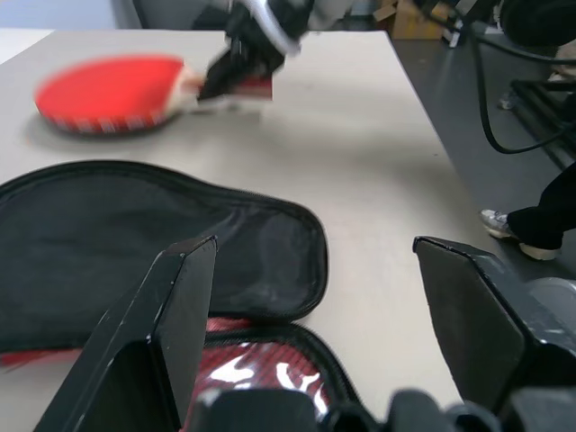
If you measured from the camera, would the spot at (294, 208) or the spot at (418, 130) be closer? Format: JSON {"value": "spot at (294, 208)"}
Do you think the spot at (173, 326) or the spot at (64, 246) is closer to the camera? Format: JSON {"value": "spot at (173, 326)"}
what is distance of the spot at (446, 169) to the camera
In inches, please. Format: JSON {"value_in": 13.1}
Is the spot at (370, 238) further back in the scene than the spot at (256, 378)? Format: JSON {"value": true}
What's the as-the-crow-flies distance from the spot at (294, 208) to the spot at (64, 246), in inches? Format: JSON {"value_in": 6.8}
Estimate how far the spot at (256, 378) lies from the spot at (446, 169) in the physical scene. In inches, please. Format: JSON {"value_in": 10.2}
